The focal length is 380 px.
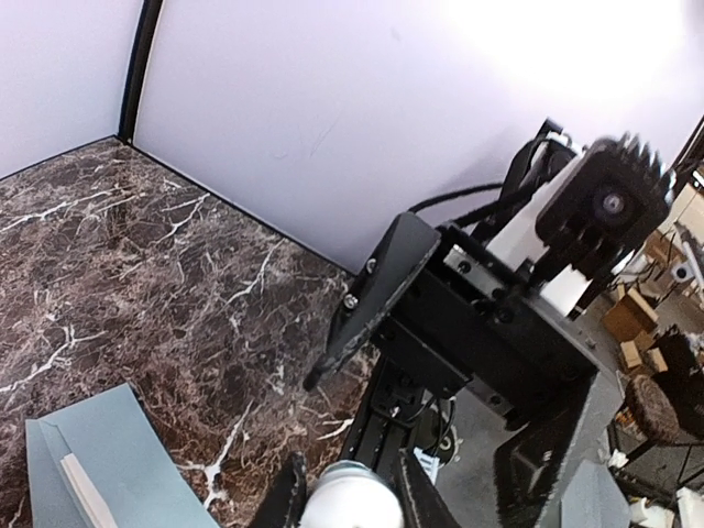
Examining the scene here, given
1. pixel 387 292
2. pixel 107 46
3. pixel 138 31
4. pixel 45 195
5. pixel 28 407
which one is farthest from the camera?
pixel 138 31

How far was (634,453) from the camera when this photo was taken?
1070 millimetres

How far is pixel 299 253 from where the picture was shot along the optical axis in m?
0.656

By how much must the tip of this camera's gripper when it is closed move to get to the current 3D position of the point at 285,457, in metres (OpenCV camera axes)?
(-0.065, 0.154, 0.280)

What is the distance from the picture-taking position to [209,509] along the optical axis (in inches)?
11.66

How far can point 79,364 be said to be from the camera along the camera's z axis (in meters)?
0.341

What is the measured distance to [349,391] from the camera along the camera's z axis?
0.477 metres

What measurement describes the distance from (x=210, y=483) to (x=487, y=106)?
2.028 feet

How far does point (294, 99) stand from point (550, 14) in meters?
0.453

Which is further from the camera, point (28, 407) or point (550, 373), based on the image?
point (28, 407)

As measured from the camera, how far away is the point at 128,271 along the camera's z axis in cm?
46.9

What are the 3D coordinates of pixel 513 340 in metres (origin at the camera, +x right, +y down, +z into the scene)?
(0.073, 0.032, 0.148)

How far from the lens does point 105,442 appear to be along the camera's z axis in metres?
0.292

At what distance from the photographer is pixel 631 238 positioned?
10.8cm

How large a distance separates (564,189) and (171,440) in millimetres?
394

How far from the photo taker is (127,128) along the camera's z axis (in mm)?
751

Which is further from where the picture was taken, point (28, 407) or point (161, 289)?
point (161, 289)

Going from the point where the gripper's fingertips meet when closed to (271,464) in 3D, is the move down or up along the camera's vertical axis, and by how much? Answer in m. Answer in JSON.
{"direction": "down", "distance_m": 0.157}

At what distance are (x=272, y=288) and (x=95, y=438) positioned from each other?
33.4 cm

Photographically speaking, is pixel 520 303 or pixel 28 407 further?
pixel 28 407

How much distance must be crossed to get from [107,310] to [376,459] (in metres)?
0.379

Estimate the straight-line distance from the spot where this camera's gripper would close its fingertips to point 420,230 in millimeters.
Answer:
92

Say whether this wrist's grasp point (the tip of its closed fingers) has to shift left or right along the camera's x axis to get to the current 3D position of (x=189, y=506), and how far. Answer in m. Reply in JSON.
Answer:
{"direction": "left", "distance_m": 0.147}

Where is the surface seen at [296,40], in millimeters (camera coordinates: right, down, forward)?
(-80, -387, 567)

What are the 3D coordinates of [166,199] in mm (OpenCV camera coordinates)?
(-313, -117, 616)

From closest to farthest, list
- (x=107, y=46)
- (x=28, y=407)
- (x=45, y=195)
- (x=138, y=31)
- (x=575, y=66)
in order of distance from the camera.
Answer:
(x=28, y=407) → (x=575, y=66) → (x=45, y=195) → (x=107, y=46) → (x=138, y=31)

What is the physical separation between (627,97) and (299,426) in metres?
0.661
